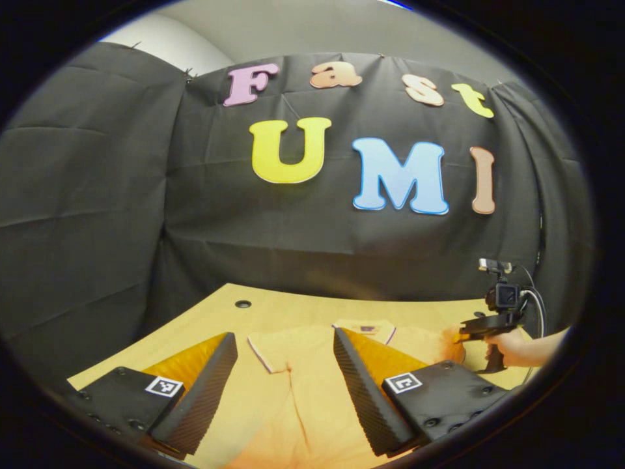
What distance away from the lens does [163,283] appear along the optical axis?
36.48 inches

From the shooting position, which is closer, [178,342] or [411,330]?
[178,342]

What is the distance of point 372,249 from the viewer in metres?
0.80

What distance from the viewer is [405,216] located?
76.5 cm

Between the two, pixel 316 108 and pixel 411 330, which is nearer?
pixel 411 330

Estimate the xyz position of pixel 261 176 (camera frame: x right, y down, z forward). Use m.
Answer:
(-0.200, -0.269, 0.791)

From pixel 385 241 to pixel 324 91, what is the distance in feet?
2.56

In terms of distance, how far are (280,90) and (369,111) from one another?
422mm

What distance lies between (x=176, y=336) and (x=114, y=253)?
596 mm

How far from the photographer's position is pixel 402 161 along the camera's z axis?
2.403 feet

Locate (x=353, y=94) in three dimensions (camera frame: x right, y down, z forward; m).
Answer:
(0.208, -0.696, 0.707)

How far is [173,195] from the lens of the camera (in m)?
0.87

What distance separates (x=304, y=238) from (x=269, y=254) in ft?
0.55

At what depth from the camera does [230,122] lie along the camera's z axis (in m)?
0.79

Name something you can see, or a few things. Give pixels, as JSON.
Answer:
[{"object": "black cloth wall", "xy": [81, 195]}]

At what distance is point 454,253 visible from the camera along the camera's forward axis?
76.2 centimetres

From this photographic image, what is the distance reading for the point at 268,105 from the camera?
2.491 ft
